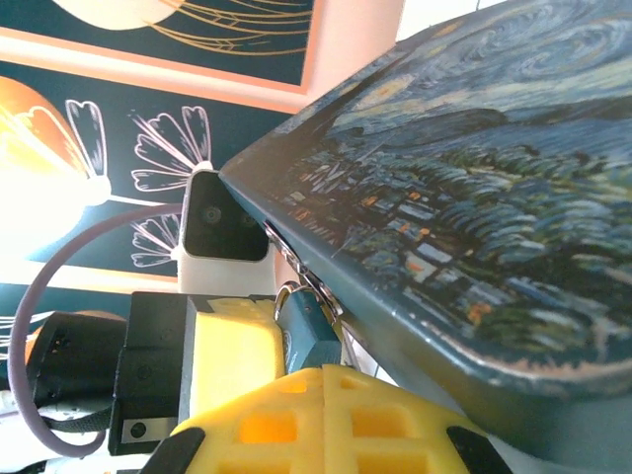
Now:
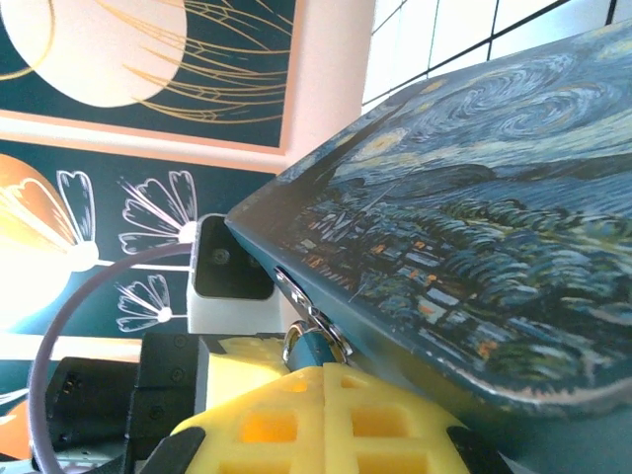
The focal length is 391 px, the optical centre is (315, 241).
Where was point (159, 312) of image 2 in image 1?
[172, 250]
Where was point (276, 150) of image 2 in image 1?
[297, 88]
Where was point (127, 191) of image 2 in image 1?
[139, 125]
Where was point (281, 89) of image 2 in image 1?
[306, 17]
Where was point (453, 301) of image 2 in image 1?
moved
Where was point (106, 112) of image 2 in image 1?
[115, 35]
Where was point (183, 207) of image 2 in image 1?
[196, 146]
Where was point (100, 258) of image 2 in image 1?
[112, 193]
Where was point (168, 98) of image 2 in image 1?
[181, 22]
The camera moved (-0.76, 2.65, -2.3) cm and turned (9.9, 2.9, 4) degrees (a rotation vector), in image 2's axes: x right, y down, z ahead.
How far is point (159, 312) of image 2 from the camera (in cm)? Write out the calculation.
Same point in image 1: (172, 250)
Lens distortion: small
Without the rotation = (172, 250) rotated by (-9.9, -2.9, -4) degrees = (149, 331)
Parallax in y = 331 - 312 = 19 px
Pixels from centre = 331 - 241 = 90 px
Depth = (focal length * move down - pixels from centre * move ahead) / parallax = (391 * 2.65 - 90 * (-2.3)) / 19 = (1036.15 - (-207)) / 19 = 1243.15 / 19 = 65.4 cm
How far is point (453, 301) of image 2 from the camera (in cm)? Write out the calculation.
Same point in image 1: it moved, so can't triangulate
Depth by eye ~ 6.4 cm
